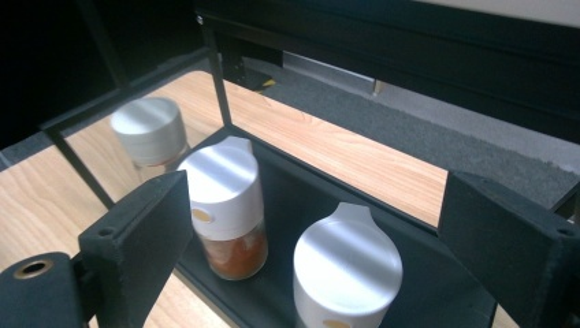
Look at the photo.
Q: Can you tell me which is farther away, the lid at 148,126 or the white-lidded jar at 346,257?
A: The lid
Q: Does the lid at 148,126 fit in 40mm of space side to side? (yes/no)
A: No
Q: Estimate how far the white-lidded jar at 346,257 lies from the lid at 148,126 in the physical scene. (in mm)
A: About 188mm
